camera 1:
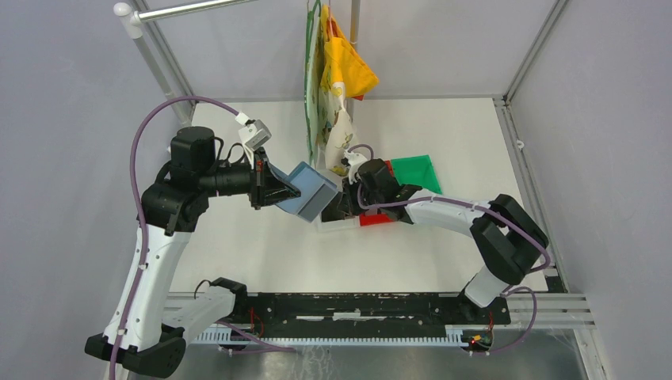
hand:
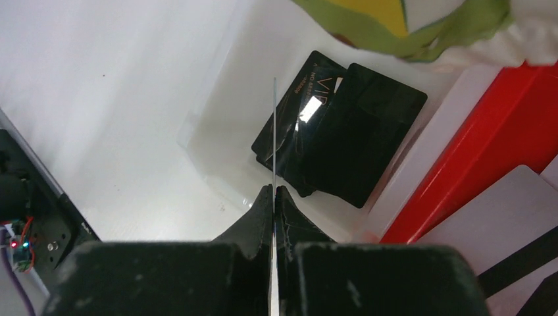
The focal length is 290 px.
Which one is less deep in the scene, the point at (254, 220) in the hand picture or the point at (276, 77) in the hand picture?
point at (254, 220) in the hand picture

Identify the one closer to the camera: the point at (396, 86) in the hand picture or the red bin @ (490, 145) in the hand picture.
red bin @ (490, 145) in the hand picture

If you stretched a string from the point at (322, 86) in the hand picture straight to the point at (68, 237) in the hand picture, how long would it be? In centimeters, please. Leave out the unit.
32.8

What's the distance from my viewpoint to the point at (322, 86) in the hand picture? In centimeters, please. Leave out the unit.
19.9

